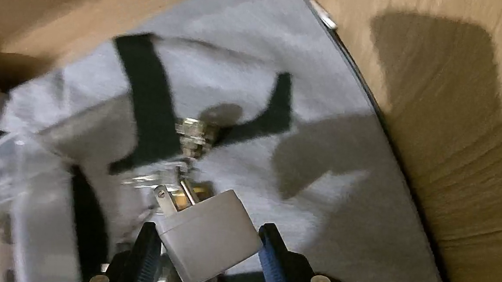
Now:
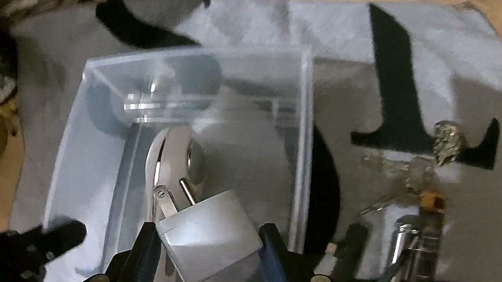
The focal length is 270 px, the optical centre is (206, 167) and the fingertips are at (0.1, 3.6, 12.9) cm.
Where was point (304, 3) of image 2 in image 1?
[70, 66]
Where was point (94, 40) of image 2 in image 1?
out of view
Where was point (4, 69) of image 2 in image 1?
out of view
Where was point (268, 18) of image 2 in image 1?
[47, 92]
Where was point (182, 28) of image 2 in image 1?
[0, 125]
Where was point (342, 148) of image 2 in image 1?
[102, 182]
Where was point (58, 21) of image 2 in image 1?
out of view
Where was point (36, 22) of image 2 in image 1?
out of view
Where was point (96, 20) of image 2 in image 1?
out of view
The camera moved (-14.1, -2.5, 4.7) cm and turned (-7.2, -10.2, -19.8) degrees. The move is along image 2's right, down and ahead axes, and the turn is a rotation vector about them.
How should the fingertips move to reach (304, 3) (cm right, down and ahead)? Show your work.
Same point in image 1: (70, 66)
Lens distortion: too large to triangulate
Depth ≈ 20.5 cm
Right of the camera ≈ 9.1 cm
Down from the camera ≈ -15.3 cm
From the fingertips = (right, down, depth) - fingertips = (9.1, -15.3, 20.5) - (0.1, 3.6, 12.9) = (9.0, -18.9, 7.6) cm
Is that point where the fingertips would close? no
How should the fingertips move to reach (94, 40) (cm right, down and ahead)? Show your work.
Same point in image 1: out of view, so can't triangulate
Depth ≈ 22.5 cm
Right of the camera ≈ -10.8 cm
Down from the camera ≈ -12.3 cm
From the fingertips = (right, down, depth) - fingertips = (-10.8, -12.3, 22.5) - (0.1, 3.6, 12.9) = (-10.9, -15.9, 9.6) cm
Is that point where the fingertips would close? no
